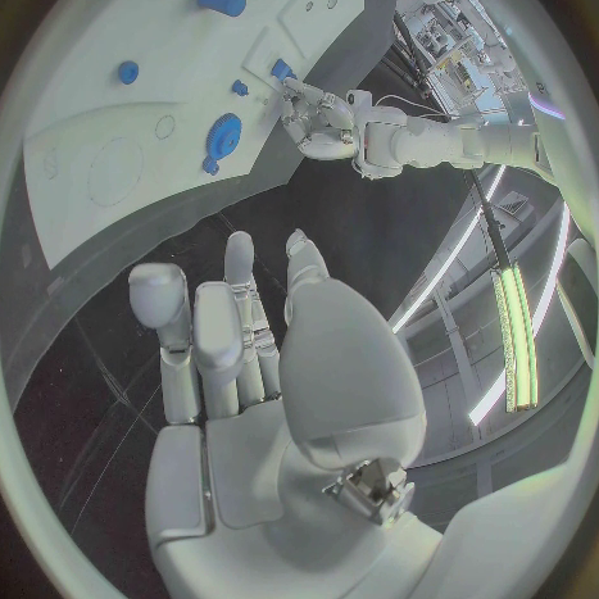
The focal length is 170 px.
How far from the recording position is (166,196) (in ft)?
0.612

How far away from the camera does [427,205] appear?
0.831m

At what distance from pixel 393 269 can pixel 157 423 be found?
1358mm

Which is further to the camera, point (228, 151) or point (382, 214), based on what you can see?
point (382, 214)

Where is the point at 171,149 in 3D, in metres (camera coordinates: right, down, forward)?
(-0.152, -0.143, 0.141)

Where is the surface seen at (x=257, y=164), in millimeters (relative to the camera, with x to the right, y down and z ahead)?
(-107, -276, 383)

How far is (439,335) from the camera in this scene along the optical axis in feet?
6.872

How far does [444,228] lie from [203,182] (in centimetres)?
133.3

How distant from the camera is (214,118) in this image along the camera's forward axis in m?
0.163

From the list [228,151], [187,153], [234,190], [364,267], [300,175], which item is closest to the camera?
[187,153]

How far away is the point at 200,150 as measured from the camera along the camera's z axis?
18.7 centimetres

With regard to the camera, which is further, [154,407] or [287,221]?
[287,221]

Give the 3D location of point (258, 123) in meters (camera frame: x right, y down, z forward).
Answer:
(-0.074, -0.260, 0.250)

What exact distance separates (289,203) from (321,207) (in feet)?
0.559

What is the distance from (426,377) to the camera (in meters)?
2.097

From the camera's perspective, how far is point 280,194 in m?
0.837

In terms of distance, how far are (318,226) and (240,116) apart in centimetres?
74.2

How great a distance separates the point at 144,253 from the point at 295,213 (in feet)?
2.531

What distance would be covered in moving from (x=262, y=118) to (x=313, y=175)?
0.612 meters

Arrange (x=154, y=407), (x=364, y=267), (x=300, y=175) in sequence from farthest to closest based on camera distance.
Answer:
(x=364, y=267)
(x=300, y=175)
(x=154, y=407)

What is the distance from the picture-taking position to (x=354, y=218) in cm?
88.5

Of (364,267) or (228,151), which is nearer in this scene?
(228,151)

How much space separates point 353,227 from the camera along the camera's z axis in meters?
0.908
